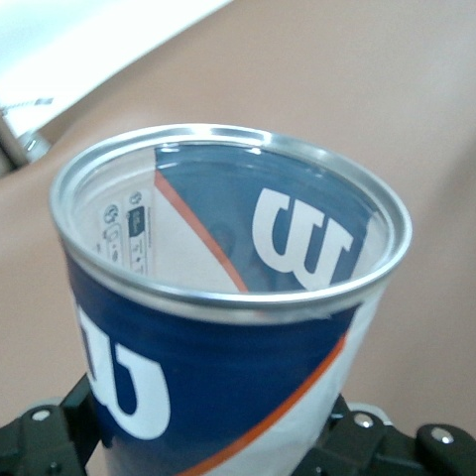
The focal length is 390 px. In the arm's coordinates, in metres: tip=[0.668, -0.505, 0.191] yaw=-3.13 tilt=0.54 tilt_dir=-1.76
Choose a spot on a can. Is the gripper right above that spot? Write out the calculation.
Can: pixel (233, 253)
Going straight down, the gripper lands at: (211, 387)
Gap right in the image ≈ 0.009 m
Gap up in the image ≈ 0.056 m
Image right, in the arm's axes = (cos(yaw), sin(yaw)) = (cos(-3.13), sin(-3.13)) = (-1.000, -0.012)
Image up, in the arm's axes = (-sin(yaw), cos(yaw)) = (0.012, -1.000)
Move = gap right * image right + gap up * image up = 0.009 * (-1.000, -0.012) + 0.056 * (0.012, -1.000) = (-0.008, -0.056) m
Target = tip + move = (0.668, -0.505) + (-0.008, -0.056) = (0.660, -0.561) m
Distance to move = sqrt((-0.008)^2 + (-0.056)^2) = 0.057 m
Lined up (within 0.02 m)? 0.057 >= 0.02, so no
